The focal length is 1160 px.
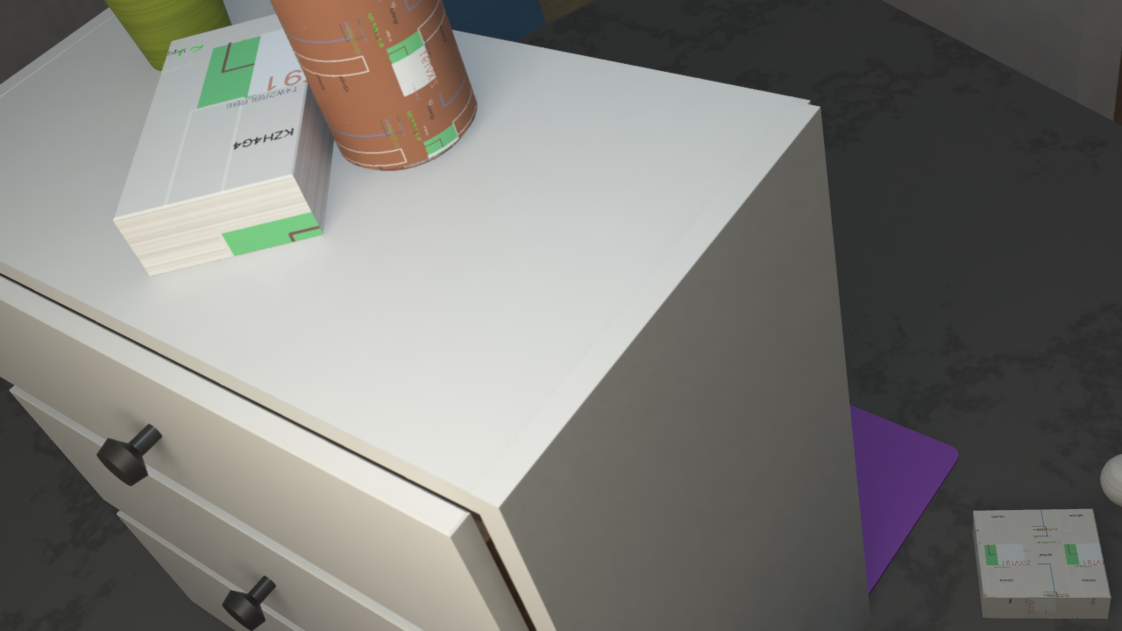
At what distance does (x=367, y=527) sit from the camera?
0.483 metres

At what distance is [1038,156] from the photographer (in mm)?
1127

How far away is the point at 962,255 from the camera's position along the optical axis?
105.9 cm

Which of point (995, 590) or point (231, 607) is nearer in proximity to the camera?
point (231, 607)

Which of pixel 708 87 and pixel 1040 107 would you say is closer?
pixel 708 87

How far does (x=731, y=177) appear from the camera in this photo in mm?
504

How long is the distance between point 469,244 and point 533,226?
30mm

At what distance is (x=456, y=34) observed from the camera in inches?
25.51

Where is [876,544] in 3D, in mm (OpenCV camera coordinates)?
(237, 173, 870)

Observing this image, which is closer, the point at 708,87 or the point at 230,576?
the point at 708,87

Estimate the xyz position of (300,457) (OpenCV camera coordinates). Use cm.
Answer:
(-10.6, 5.8, 47.1)

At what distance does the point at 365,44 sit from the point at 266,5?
0.823 ft

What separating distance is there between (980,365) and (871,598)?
24.1cm

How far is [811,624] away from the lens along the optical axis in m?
0.728

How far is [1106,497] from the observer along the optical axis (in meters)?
0.855

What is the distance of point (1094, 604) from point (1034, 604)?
0.123 feet

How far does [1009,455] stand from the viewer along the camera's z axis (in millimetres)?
900

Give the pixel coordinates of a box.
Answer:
(227, 152)
